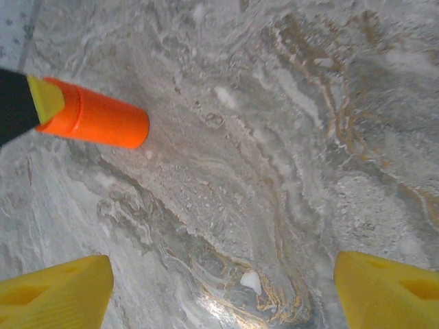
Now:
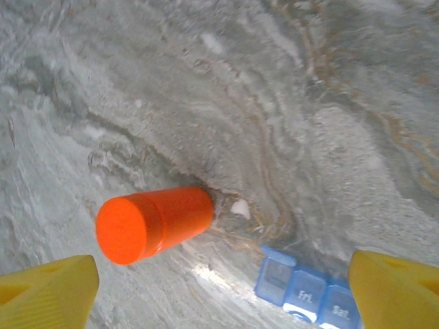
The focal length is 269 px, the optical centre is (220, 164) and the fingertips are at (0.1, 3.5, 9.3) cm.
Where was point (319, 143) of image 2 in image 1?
[341, 216]
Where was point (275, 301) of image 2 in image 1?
out of view
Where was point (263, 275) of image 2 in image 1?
out of view
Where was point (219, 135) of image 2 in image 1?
[230, 196]
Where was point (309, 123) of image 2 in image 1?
[330, 192]
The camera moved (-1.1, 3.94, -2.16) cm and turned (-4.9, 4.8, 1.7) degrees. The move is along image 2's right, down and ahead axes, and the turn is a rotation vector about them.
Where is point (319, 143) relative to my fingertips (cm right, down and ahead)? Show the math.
In image 1: (341, 216)
Lens distortion: small
Corrected for the turn = (341, 216) rotated by (4.9, -4.8, -1.7) degrees = (315, 188)
Parallax in y = 188 - 143 = 45 px
Pixels from centre = 188 - 164 = 24 px
Depth = (focal length * move down - pixels from centre * move ahead) / parallax = (269 * 3.94 - 24 * (-2.16)) / 45 = (1059.86 - (-51.84)) / 45 = 1111.7 / 45 = 24.7 cm
Right of the camera = (x - centre x) * depth / focal length = (319 - 220) * 24.7 / 269 = 9.1 cm
Down from the camera = (y - centre y) * depth / focal length = (143 - 164) * 24.7 / 269 = -1.9 cm
Offset = (right, down, depth) - fingertips = (9.1, -1.9, 24.7) - (0.1, 3.5, 9.3) = (9.0, -5.4, 15.4) cm
Would closing now pinch that exact spot? no
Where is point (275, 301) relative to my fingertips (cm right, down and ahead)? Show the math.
In image 1: out of view, so can't triangulate
Depth by eye: about 23.6 cm
Right of the camera = (x - centre x) * depth / focal length = (275 - 220) * 23.6 / 269 = 4.8 cm
Down from the camera = (y - centre y) * depth / focal length = (301 - 164) * 23.6 / 269 = 12.0 cm
Offset = (right, down, depth) - fingertips = (4.8, 12.0, 23.6) - (0.1, 3.5, 9.3) = (4.7, 8.5, 14.3) cm
Would closing now pinch that exact spot? no
